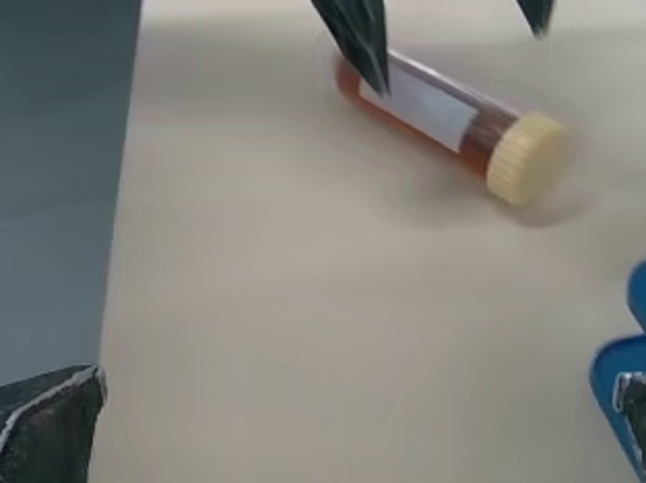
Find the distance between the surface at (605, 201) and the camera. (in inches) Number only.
12.1
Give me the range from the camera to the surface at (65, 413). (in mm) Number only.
83
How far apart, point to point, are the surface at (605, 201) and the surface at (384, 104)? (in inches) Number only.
3.6
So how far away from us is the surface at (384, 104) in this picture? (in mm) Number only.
330
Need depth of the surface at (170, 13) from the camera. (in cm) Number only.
42.7
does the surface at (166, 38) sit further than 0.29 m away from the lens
Yes.
